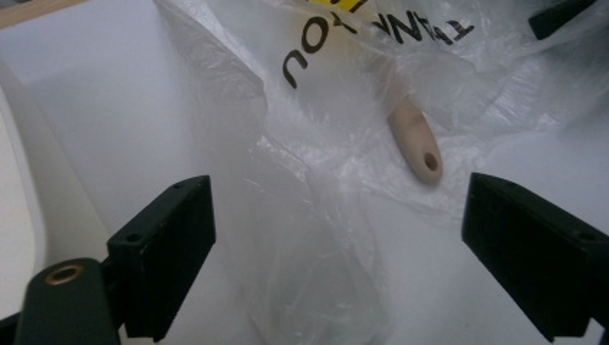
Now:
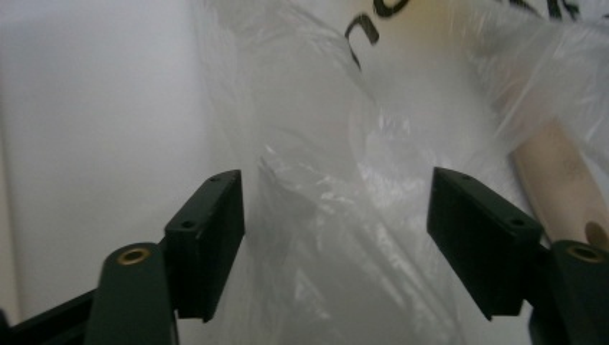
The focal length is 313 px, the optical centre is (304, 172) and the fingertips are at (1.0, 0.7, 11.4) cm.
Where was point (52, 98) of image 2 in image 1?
[89, 130]
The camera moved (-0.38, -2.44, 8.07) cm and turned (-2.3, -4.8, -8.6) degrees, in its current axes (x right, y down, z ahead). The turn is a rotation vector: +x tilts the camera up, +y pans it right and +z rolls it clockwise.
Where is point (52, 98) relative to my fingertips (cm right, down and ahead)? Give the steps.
Match in image 1: (89, 130)
Lens distortion: small
Corrected for the turn = (89, 130) rotated by (2.3, 4.8, 8.6) degrees = (133, 91)
Parallax in x = 133 − 52 = 81 px
Pixels from centre = 133 − 304 = -171 px
Depth = (focal length × move right − pixels from centre × move ahead) / parallax = (313 × (-0.38) − (-171) × 8.07) / 81 = (-118.94 − (-1379.97)) / 81 = 1261.03 / 81 = 15.6 cm
Right of the camera = (x − centre x) × depth / focal length = (52 − 304) × 15.6 / 313 = -12.6 cm
Down from the camera = (y − centre y) × depth / focal length = (98 − 172) × 15.6 / 313 = -3.7 cm
From the fingertips = (right, down, depth) − fingertips = (-12.6, -3.7, 15.6) − (1.0, 0.7, 11.4) = (-13.6, -4.4, 4.2) cm
Between the fingers? no
